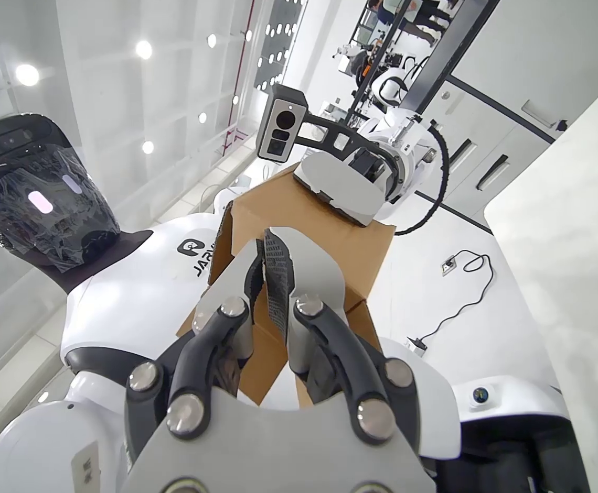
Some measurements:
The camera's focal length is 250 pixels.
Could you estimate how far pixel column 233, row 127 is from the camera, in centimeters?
Roughly 670.2 cm
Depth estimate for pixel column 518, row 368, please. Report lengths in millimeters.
Roughly 1065 mm
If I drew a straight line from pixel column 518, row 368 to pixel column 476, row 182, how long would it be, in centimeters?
Roughly 82.8 cm
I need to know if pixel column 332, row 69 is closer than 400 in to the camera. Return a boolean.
True
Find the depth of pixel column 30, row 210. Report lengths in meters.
Roughly 0.296 m
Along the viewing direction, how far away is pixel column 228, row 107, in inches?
Roughly 247.1 in
